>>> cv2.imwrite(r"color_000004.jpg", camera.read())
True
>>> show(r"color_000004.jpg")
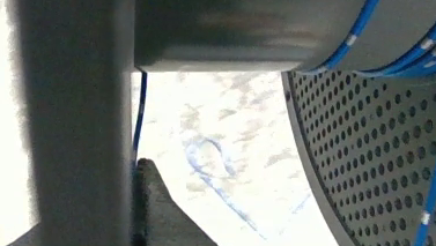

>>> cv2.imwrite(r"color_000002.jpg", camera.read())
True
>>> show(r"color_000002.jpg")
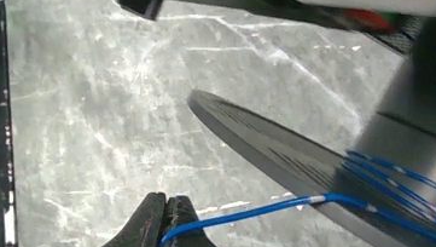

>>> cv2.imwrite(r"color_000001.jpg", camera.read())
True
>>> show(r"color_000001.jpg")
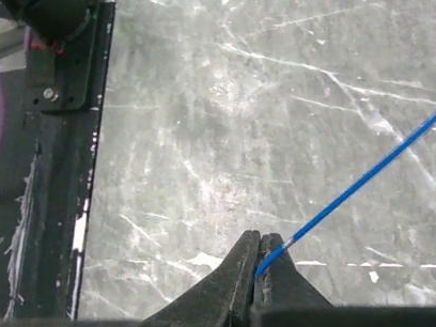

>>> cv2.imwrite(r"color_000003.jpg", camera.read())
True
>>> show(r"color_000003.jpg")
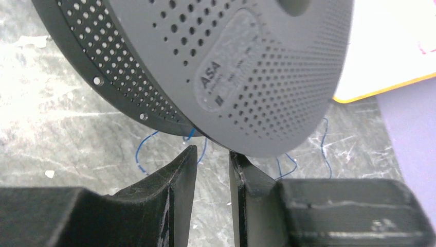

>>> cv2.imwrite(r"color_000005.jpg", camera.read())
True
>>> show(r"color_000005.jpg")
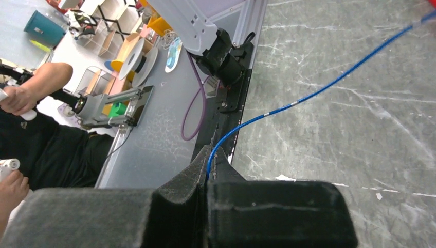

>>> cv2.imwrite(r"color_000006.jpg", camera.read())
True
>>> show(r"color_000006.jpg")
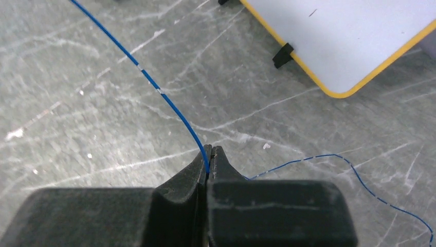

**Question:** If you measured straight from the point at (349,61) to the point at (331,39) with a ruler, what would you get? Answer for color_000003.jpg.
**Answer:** around 30.5 centimeters

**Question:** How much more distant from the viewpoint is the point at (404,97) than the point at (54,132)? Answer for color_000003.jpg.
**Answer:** around 18.2 centimeters

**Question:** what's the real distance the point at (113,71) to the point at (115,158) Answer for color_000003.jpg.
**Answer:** around 24.4 centimeters

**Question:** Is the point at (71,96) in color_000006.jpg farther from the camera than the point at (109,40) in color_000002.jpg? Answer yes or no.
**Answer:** no

